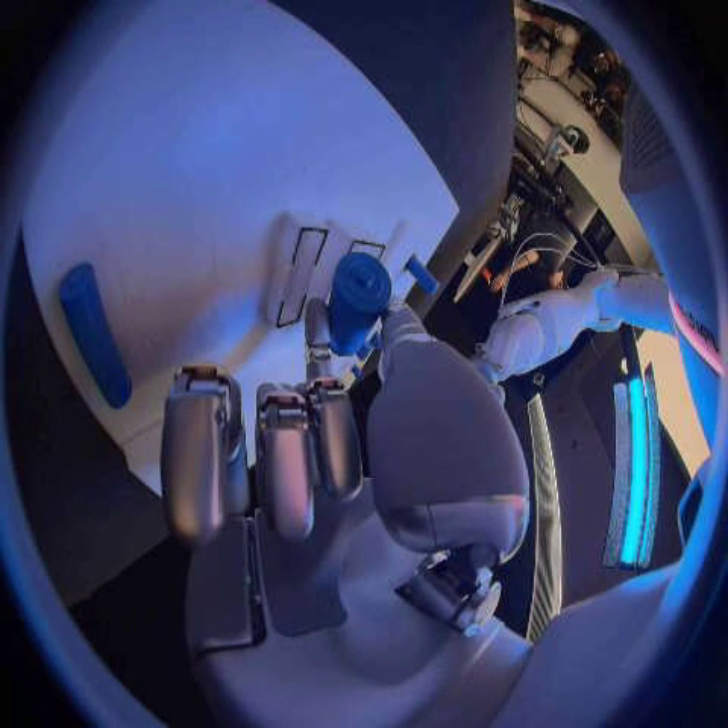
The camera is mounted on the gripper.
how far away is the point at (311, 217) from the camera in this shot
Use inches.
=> The point at (311, 217) is at a depth of 4.0 inches.
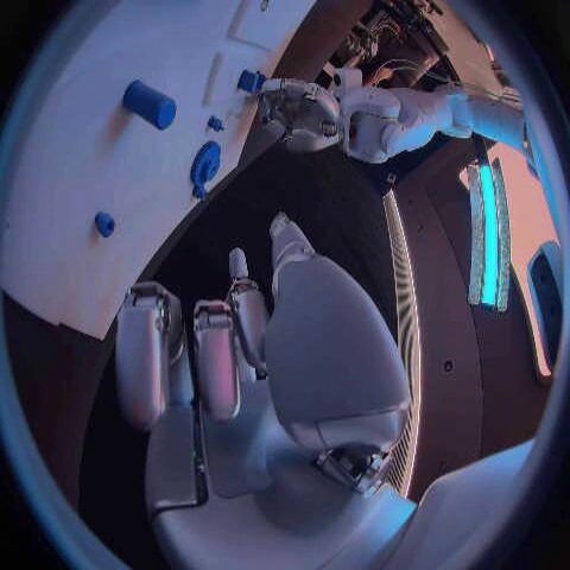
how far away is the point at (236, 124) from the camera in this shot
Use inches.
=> The point at (236, 124) is at a depth of 8.6 inches.
